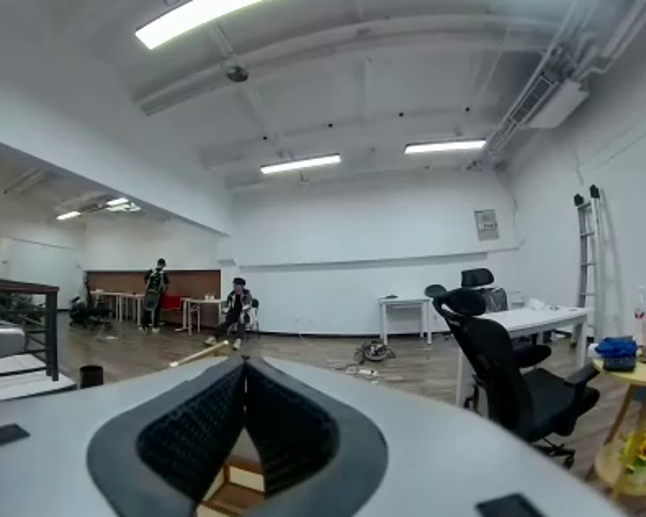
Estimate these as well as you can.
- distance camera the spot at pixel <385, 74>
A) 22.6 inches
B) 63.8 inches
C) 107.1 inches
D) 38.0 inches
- C
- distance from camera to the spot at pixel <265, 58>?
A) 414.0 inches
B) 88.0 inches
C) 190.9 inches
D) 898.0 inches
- B
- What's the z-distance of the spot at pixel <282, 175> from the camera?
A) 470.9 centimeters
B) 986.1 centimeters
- A
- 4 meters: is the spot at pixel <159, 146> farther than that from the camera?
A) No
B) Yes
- A
